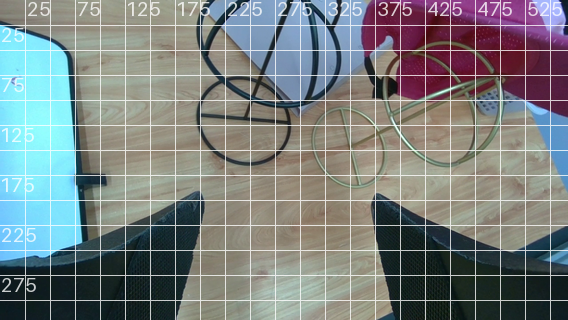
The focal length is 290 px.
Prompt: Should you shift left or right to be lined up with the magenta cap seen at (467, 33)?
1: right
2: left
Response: 1

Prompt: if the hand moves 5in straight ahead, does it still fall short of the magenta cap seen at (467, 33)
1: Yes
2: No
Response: 1

